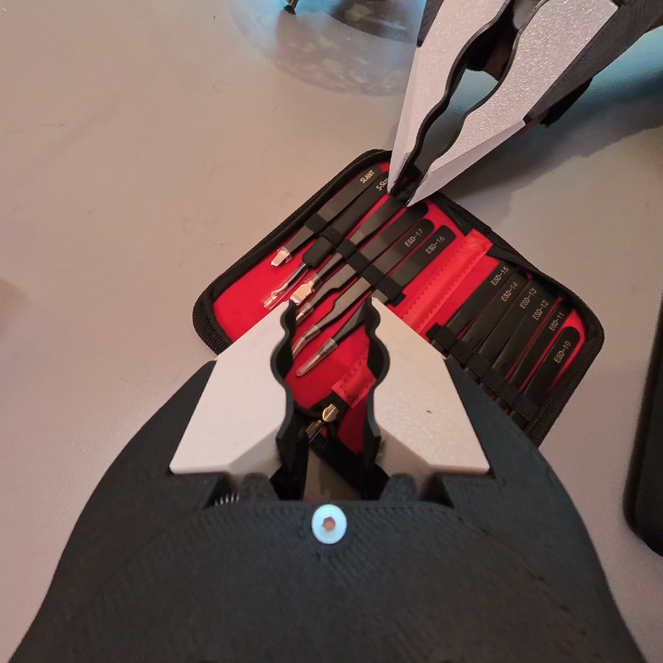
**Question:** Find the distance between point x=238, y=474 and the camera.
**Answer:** 6.3 cm.

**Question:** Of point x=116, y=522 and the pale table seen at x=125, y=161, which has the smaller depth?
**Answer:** Point x=116, y=522.

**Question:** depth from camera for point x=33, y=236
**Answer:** 15.5 cm.

